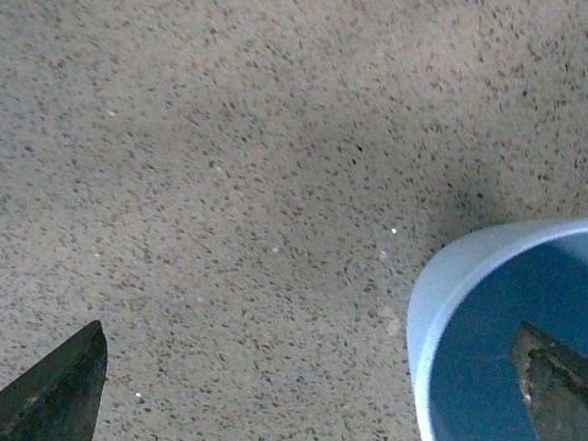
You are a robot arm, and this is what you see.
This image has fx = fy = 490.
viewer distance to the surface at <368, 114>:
219 millimeters
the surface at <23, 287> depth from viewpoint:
233 millimeters
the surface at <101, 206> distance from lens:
230 millimeters
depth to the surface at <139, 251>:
227 millimeters
